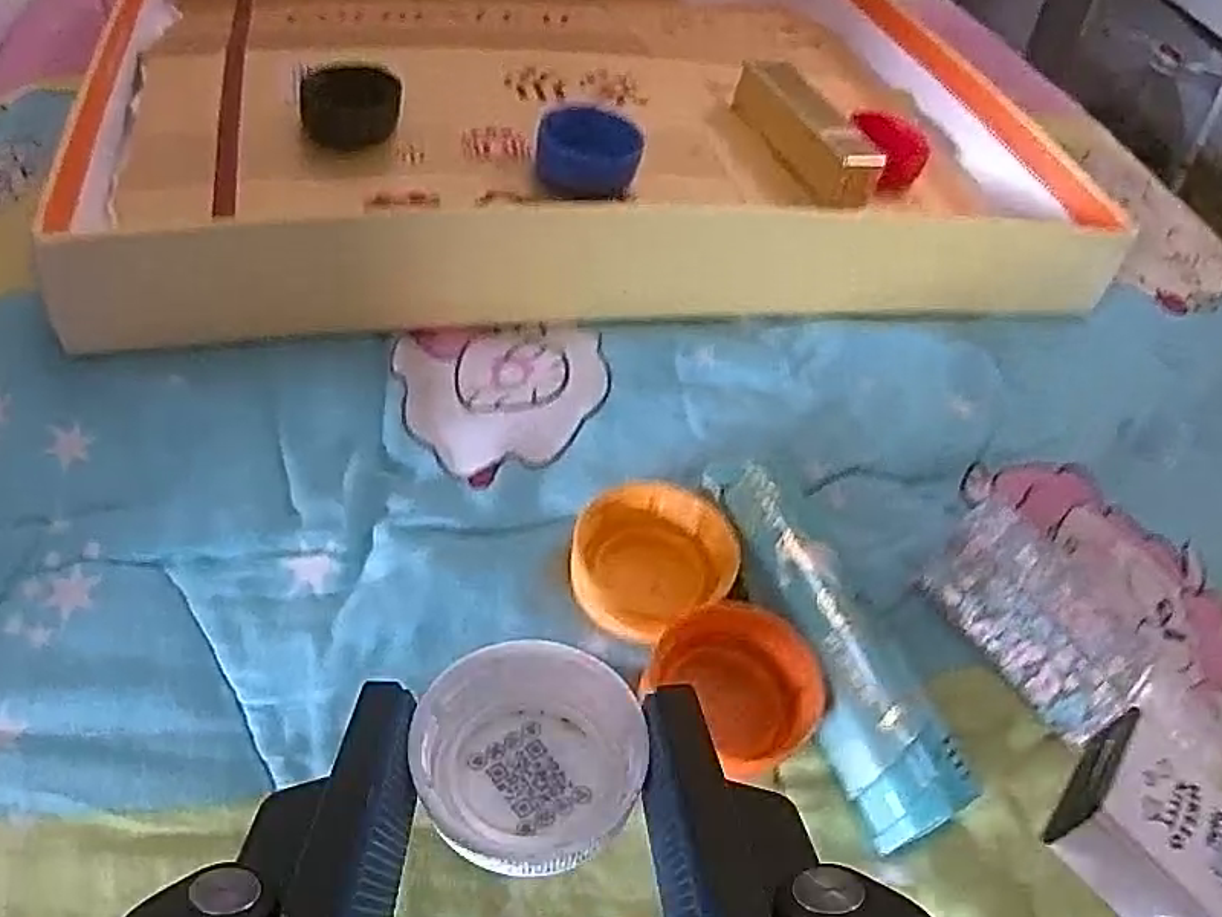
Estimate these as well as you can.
How far is the cartoon quilt at (64, 609) from the white cap at (523, 740)? Tell me briefly.
About 0.091 m apart.
Judging by the image, how wide do you think the white cap at (523, 740) is? Answer in a sentence.
That'd be about 0.032 m.
Determine whether the white cap at (523, 740) or the cartoon quilt at (64, 609) is closer to the camera. Answer in a sentence.
It's the white cap.
